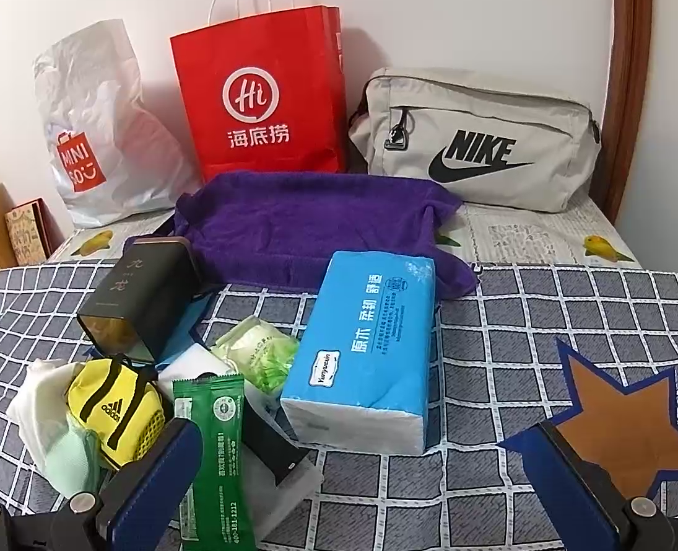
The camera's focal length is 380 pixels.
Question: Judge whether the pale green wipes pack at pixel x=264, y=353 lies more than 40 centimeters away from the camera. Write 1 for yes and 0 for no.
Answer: 0

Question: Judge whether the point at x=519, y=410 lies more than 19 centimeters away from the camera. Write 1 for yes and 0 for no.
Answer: 1

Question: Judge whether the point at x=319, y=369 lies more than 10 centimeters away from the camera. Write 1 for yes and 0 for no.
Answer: 1

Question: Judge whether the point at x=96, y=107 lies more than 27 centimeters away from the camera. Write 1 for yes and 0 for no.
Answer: 1

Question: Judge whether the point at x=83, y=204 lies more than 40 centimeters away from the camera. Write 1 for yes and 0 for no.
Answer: 1

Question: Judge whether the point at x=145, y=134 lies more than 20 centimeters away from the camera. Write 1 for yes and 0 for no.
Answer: 1

